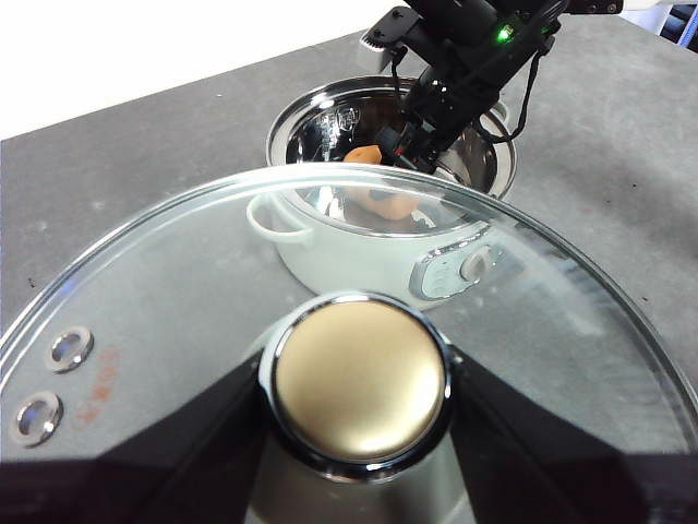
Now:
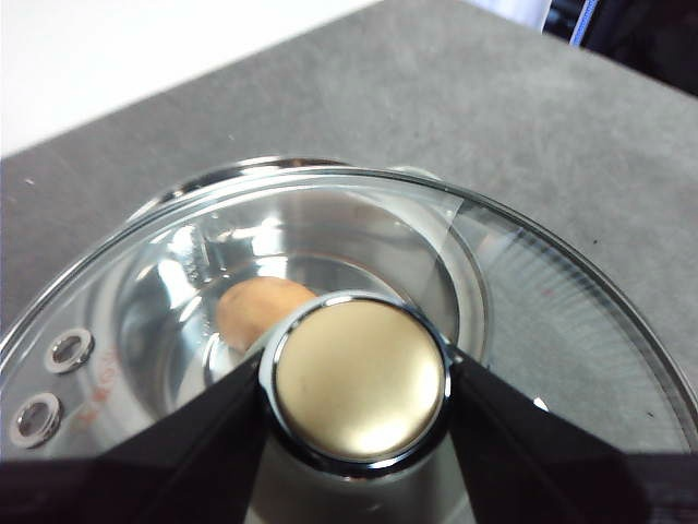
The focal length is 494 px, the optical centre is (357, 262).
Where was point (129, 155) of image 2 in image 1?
[285, 86]
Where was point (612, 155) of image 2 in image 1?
[671, 126]
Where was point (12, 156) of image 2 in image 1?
[208, 78]
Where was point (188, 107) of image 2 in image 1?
[330, 58]
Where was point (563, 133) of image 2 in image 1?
[632, 105]
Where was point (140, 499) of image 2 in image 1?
on the gripper
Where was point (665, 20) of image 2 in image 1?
out of view
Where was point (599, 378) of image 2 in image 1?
[605, 270]
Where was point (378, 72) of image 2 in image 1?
hidden
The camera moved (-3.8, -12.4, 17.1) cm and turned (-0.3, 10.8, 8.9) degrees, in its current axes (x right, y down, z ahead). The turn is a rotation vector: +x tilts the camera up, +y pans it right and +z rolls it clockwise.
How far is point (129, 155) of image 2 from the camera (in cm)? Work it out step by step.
Same point in image 1: (285, 86)
Lens distortion: small
Corrected for the turn = (285, 86) rotated by (0.3, -10.8, -8.9) degrees = (157, 95)
Parallax in y = 95 - 155 = -60 px
Pixels from centre = 95 - 262 = -167 px
Depth = (focal length * move down - pixels from centre * move ahead) / parallax = (494 * (-12.4) - (-167) * 17.1) / (-60) = (-6125.6 - (-2855.7)) / (-60) = -3269.9 / (-60) = 54.5 cm
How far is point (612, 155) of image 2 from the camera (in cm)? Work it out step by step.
Same point in image 1: (671, 126)
Lens distortion: small
Corrected for the turn = (671, 126) rotated by (0.3, -10.8, -8.9) degrees = (532, 99)
Parallax in x = 532 - 612 = -80 px
Pixels from centre = 532 - 357 = 175 px
Depth = (focal length * move right - pixels from centre * move ahead) / parallax = (494 * (-3.8) - 175 * 17.1) / (-80) = (-1877.2 - 2992.5) / (-80) = -4869.7 / (-80) = 60.9 cm
